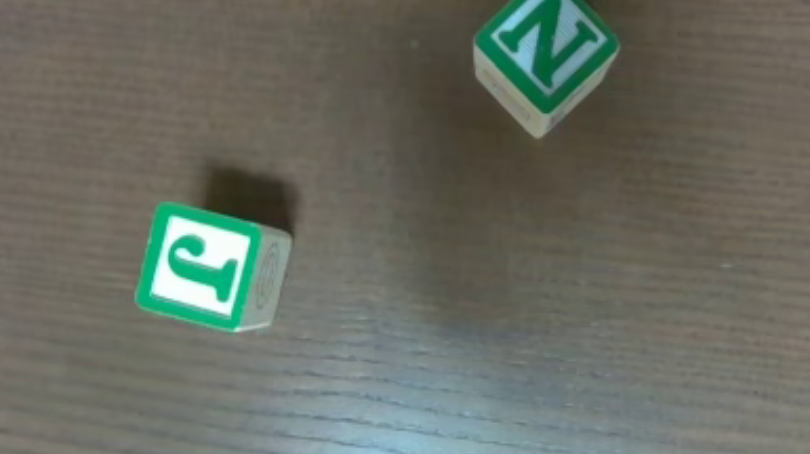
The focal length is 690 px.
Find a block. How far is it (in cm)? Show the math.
Position in the image: (548, 47)
Edge pixels: (502, 11), (585, 95)
Size in the image = √((585 − 502)² + (95 − 11)²) = 118 px
Physical size ≈ 3.1 cm
Distance = focal length × physical size ÷ size in the image = 690 × 3.1 ÷ 118 = 18.1 cm
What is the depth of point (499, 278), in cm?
21.5
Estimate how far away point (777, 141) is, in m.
0.212
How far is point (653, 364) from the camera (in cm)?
21.6
